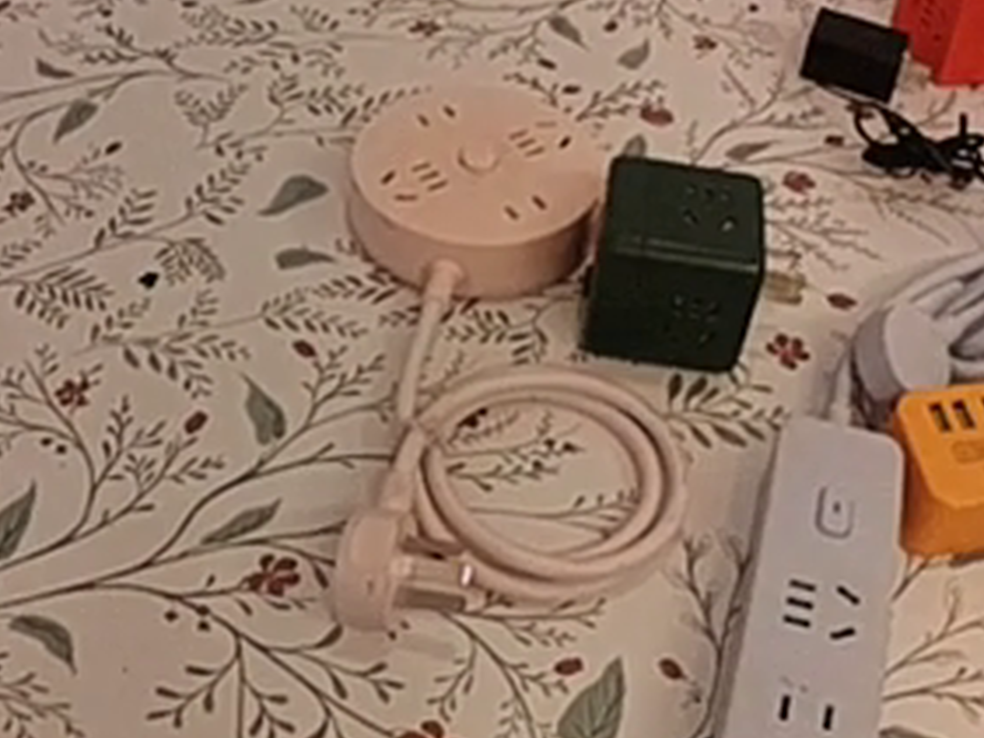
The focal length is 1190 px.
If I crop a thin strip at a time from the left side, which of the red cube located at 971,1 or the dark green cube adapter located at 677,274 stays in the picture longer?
the red cube
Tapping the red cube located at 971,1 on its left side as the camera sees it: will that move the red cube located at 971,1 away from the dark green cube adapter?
yes
